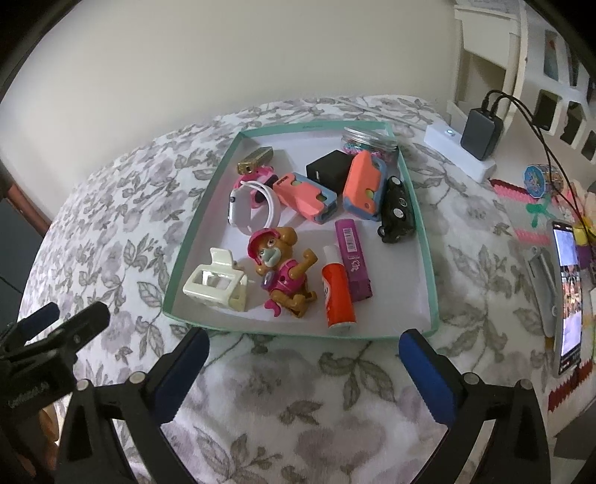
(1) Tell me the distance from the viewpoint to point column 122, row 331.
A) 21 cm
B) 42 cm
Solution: A)
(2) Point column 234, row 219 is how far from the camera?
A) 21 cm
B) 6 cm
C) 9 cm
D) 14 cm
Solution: A)
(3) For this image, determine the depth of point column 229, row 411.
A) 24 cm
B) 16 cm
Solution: B)
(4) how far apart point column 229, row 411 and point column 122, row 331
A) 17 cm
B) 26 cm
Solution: A)
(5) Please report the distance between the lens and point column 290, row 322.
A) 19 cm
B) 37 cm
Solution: A)
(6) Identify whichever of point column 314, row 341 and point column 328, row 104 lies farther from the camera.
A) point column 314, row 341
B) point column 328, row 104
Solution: B)
